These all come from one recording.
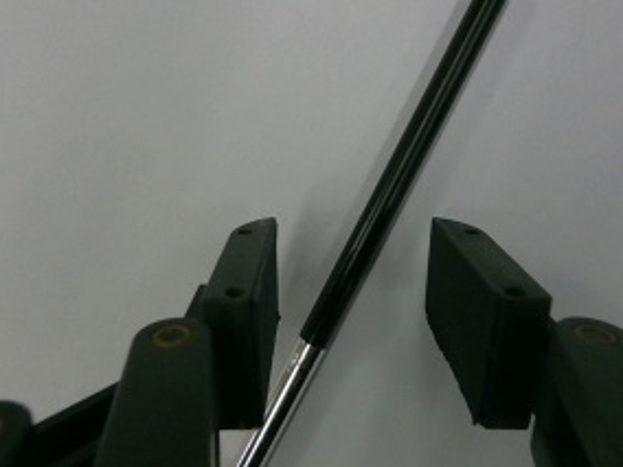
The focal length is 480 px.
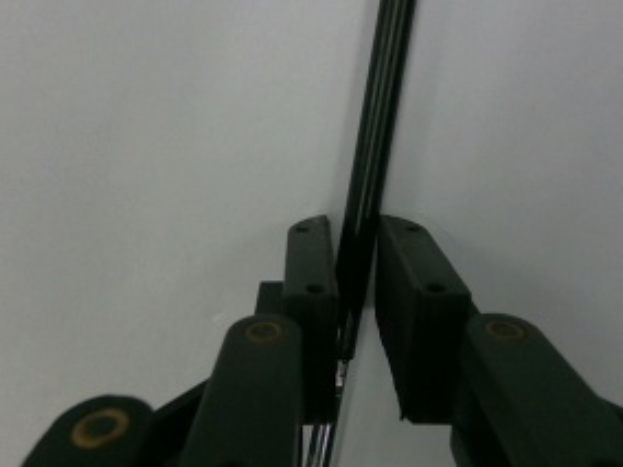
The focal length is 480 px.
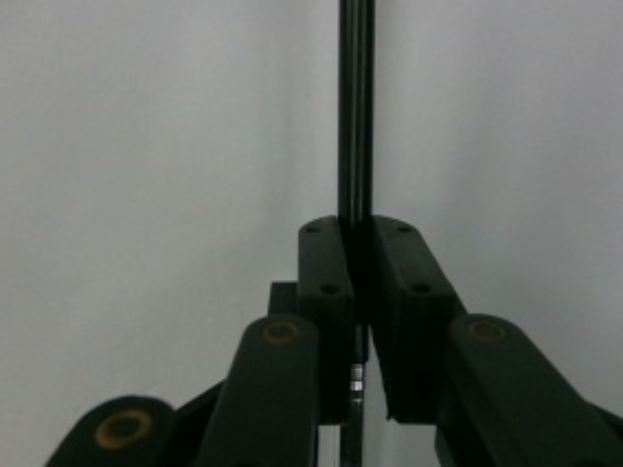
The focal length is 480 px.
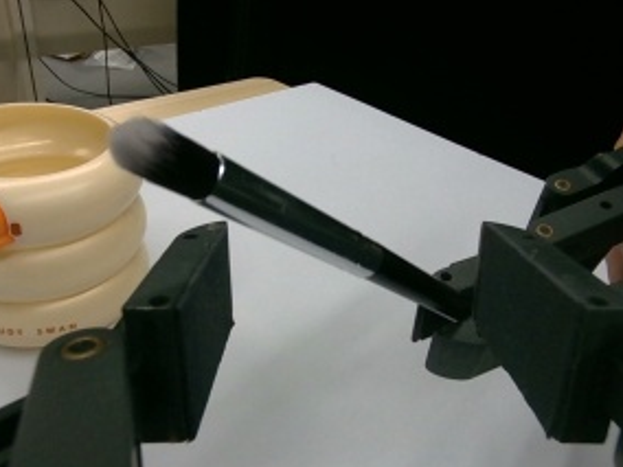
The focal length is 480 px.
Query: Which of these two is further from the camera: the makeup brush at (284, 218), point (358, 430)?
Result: I think point (358, 430).
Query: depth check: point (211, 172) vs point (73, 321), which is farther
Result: That would be point (73, 321).
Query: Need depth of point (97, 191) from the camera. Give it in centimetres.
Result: Approximately 21 centimeters.
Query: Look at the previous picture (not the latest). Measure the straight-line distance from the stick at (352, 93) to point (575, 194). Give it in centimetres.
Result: Approximately 7 centimeters.
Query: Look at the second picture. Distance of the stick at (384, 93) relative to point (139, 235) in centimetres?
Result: My estimate is 6 centimeters.
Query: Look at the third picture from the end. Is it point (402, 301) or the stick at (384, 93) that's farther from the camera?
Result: My answer is the stick at (384, 93).
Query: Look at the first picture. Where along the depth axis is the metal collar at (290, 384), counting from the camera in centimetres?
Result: It's 12 centimeters away.
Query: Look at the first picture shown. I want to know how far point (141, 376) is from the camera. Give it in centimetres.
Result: The camera is 6 centimeters from point (141, 376).
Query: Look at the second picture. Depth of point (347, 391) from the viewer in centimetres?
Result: Estimated at 11 centimeters.
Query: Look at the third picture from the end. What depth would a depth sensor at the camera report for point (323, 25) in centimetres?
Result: It's about 10 centimeters away.
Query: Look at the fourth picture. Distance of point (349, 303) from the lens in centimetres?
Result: About 31 centimeters from the camera.
